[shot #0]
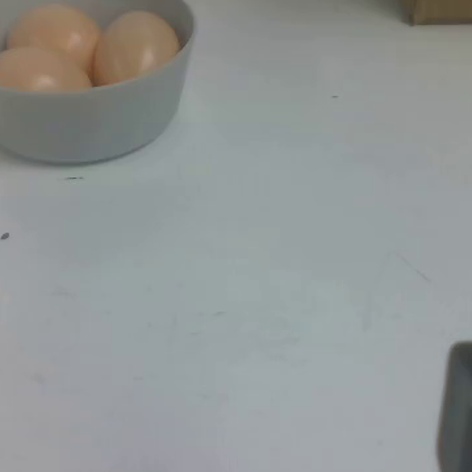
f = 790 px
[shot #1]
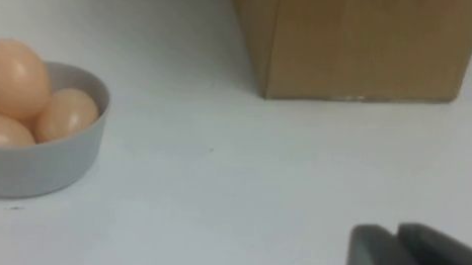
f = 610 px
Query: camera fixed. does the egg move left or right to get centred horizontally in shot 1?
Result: right
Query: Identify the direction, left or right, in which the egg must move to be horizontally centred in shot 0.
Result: right
